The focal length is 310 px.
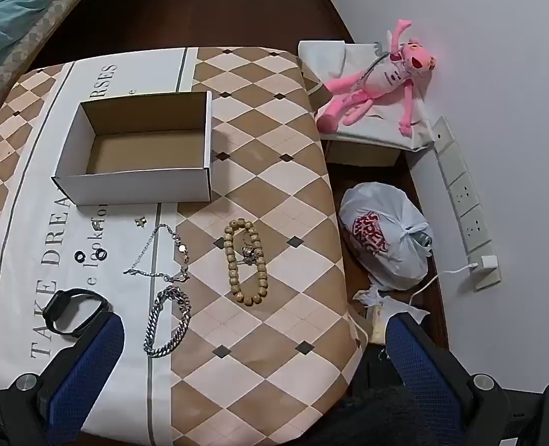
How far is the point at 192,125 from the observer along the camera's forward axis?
400 millimetres

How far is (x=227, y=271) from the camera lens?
1.098ft

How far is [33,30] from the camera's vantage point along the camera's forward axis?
0.520 meters

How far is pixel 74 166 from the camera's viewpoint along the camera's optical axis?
32.5 centimetres

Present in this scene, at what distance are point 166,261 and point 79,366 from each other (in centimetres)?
26.6

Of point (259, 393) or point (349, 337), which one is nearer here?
point (259, 393)

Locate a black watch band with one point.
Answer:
(73, 312)

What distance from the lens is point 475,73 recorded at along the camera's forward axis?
55.5 cm

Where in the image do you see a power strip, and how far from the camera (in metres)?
(465, 205), 0.649 metres

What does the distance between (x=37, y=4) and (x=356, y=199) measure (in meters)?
1.026

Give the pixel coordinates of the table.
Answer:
(267, 362)

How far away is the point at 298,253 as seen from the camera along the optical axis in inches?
13.78

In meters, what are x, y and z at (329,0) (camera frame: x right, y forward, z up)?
(0.318, 1.369, 1.199)

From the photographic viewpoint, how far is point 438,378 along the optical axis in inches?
2.82

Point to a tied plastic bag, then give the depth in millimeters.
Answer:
(384,235), 675 millimeters

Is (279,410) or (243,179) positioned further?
(243,179)

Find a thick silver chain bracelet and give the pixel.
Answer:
(166, 322)

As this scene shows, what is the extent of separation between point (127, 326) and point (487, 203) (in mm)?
704

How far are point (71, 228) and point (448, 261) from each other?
31.72 inches

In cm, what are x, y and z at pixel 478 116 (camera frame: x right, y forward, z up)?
(46.8, 57.6, 24.1)

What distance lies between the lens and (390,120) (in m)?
0.818

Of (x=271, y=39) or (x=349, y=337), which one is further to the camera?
(x=271, y=39)

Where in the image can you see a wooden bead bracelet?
(246, 262)
